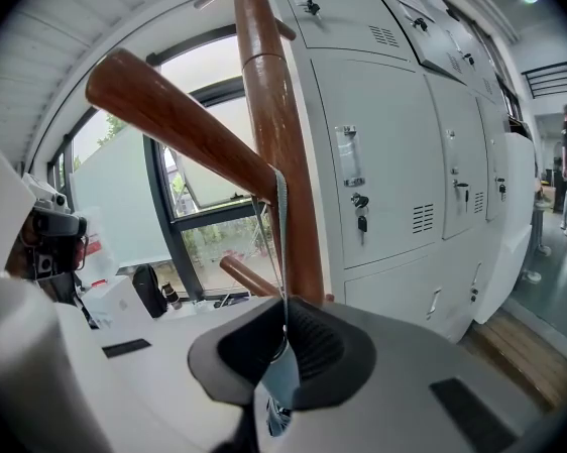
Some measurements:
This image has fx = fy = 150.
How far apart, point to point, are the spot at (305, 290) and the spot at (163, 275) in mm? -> 1553 millimeters
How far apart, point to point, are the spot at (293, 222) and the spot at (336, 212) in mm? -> 186 millimeters
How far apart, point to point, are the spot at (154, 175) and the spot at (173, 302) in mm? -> 1034 millimeters
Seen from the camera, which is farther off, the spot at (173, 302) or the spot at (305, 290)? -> the spot at (173, 302)
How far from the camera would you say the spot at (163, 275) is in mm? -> 1145 millimeters
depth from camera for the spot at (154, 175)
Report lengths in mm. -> 856 millimeters
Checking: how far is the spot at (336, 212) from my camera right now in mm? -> 270 millimeters
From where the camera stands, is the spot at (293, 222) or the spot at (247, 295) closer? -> the spot at (293, 222)
